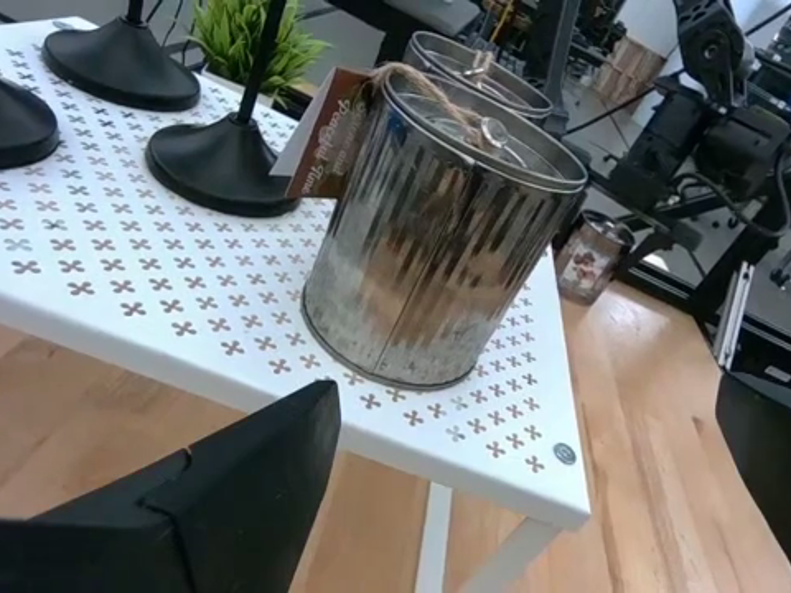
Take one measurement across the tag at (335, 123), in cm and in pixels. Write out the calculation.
Actual size ≈ 4.9 cm
Endpoints: (299, 196), (361, 72)
Size in pixels = sqrt((361 - 299)^2 + (196 - 72)^2) = 139 px
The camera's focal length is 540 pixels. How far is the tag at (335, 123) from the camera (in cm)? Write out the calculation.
Distance from the camera = focal length * actual size / size in pixels = 540 * 4.9 / 139 = 19.0 cm
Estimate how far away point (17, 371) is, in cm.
27.6
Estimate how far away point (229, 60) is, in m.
0.51
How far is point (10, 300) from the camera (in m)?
0.15
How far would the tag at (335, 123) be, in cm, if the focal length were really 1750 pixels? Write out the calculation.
Distance from the camera = focal length * actual size / size in pixels = 1750 * 4.9 / 139 = 61.7 cm
